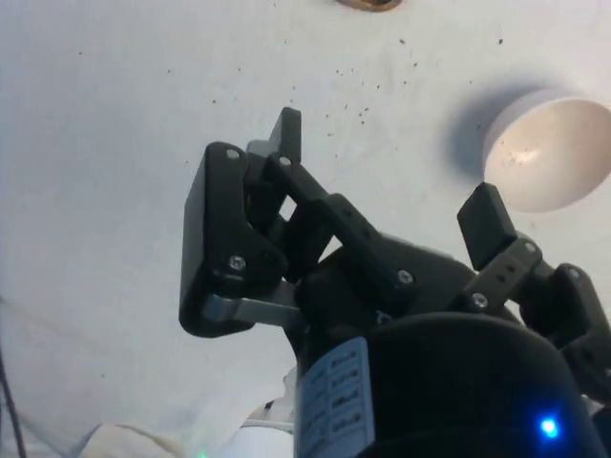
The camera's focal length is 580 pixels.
the depth at the bowl located at (548, 152)? (in cm) Round it.
=> 55
Please report the distance between the lens and the spot at (34, 441). (in cm) Round it.
=> 81
How far off is the spot at (459, 127) from whoever took this picture? (in cm) Round it.
=> 54
Is the camera more than 80 cm away from the spot at (359, 132)?
=> No.
Is the spot at (63, 72) nearer the camera than the spot at (91, 247) is?
=> Yes.
depth from camera for the spot at (114, 77)
(in cm) Round it.
=> 48
